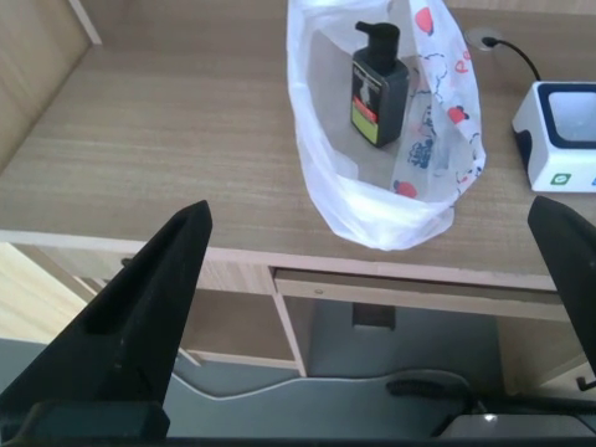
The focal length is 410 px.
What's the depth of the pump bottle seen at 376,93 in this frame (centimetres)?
Close to 42.5 centimetres.
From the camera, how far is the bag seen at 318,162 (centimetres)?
That's 35.9 centimetres.
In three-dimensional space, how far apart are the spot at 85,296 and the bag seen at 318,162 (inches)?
~21.3 inches
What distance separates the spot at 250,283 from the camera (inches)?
Looks like 20.9 inches.
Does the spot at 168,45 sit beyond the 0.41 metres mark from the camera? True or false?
True.
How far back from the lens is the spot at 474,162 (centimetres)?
The spot at 474,162 sits about 39.0 centimetres away.
